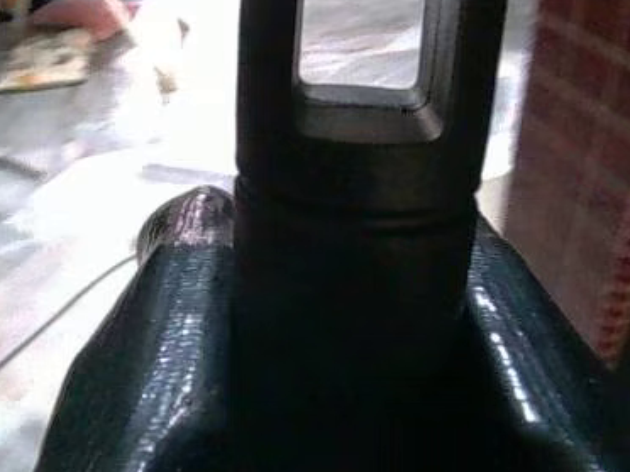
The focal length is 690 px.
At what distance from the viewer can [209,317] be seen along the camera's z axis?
0.217 feet

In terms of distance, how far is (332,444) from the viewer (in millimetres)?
68

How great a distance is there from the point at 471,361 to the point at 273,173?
2.5 centimetres

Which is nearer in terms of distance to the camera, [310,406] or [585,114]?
[310,406]

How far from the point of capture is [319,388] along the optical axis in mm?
65

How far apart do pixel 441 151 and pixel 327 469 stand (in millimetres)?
33

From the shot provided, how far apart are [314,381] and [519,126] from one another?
2.336 feet

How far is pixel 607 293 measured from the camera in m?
0.650

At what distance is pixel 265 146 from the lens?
0.196 feet

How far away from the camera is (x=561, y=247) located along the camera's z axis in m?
0.703

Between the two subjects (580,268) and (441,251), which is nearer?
(441,251)

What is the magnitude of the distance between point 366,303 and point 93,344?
27mm

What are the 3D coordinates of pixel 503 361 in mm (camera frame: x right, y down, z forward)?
(17, 11, 64)

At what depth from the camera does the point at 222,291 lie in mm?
69

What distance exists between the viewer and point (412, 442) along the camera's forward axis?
0.069 metres

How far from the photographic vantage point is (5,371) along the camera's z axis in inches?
44.93

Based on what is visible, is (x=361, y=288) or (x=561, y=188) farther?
(x=561, y=188)

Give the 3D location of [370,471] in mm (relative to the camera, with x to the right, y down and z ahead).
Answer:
(5, 23, 70)

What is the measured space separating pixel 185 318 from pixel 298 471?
0.063 ft

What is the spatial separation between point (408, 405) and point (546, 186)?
2.231 feet

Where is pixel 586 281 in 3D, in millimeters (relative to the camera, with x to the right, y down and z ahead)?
(253, 41, 676)
